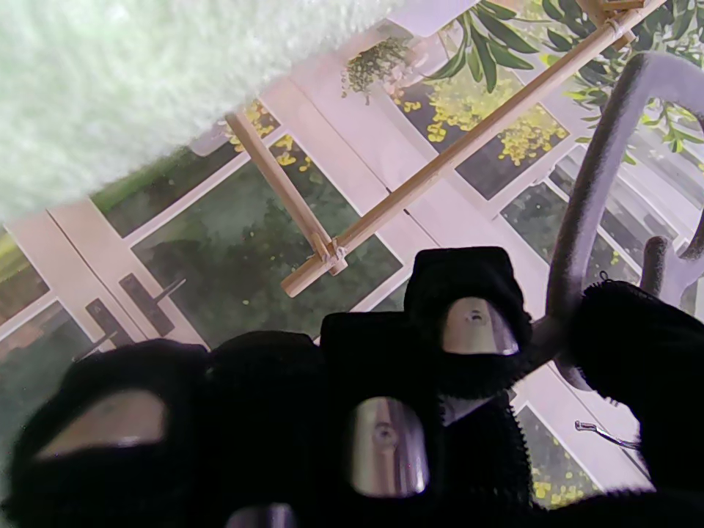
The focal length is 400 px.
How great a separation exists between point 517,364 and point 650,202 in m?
0.551

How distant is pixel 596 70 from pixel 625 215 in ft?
0.728

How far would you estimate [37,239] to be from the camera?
430 mm

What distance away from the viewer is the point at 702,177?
0.520 metres

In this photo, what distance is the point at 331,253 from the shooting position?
297 millimetres

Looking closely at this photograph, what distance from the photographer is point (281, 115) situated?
1.535ft

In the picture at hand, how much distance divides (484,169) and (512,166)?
1.54 inches

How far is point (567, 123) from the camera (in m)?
0.516

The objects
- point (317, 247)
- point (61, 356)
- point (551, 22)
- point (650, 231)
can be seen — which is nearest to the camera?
point (317, 247)

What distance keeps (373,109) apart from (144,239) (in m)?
0.297

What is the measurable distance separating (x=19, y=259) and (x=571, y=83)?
69.7cm

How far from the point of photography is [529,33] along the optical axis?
1.785ft

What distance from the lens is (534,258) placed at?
0.454 metres

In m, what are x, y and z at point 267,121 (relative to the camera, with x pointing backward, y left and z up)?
(-0.464, 0.096, 0.163)

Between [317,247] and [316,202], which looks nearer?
[317,247]

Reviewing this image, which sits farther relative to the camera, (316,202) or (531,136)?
(531,136)

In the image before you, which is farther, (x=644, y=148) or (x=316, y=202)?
(x=644, y=148)

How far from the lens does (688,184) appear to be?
0.513 meters

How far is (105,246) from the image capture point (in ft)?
1.420

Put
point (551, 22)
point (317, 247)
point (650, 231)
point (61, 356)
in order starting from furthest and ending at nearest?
point (551, 22), point (650, 231), point (61, 356), point (317, 247)

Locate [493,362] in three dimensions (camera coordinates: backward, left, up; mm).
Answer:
(-81, -29, -20)

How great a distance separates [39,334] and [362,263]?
0.333 metres

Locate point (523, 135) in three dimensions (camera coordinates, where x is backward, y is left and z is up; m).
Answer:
(-0.501, -0.220, 0.164)
